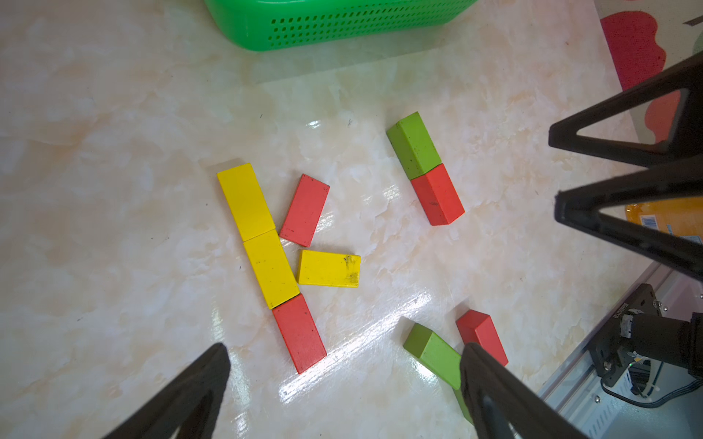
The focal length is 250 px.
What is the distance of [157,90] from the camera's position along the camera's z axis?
0.213m

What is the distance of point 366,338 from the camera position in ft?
0.844

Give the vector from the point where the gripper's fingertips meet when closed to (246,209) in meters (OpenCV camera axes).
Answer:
(-0.088, -0.055, 0.119)

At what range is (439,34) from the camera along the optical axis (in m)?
0.332

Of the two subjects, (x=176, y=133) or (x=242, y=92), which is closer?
(x=176, y=133)

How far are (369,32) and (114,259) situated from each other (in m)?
0.313

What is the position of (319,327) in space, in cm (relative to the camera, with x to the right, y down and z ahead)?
(-2.7, 10.4, 24.1)

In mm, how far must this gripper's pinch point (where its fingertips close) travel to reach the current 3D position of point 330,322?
159

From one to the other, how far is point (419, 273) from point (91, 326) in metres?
0.296

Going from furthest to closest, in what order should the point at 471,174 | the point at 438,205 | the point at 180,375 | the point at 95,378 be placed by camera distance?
the point at 471,174, the point at 438,205, the point at 95,378, the point at 180,375

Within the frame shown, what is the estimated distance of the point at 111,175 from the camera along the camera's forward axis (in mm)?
196

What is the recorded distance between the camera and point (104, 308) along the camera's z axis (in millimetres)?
187

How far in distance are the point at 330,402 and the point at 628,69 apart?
31.27 inches

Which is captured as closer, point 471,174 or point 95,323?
point 95,323

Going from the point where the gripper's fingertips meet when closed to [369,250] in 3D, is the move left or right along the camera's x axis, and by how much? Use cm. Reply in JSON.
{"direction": "right", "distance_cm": 2.5}

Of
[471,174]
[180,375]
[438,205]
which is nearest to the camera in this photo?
[180,375]

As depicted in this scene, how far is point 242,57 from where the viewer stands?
240 millimetres

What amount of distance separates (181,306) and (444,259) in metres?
0.276

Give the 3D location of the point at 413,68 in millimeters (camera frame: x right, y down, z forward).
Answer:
(85, -174, 312)

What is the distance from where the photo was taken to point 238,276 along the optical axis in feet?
0.723

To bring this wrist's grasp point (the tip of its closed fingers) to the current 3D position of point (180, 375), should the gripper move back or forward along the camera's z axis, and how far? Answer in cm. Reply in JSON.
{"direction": "back", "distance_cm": 2.0}

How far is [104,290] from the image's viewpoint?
0.188 m

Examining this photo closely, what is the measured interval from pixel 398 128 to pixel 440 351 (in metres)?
0.224

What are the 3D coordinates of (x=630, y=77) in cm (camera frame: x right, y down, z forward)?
(58.5, -26.7, 50.5)

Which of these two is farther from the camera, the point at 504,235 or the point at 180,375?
the point at 504,235

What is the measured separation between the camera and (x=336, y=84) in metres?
0.272

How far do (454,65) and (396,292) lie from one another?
0.296 metres
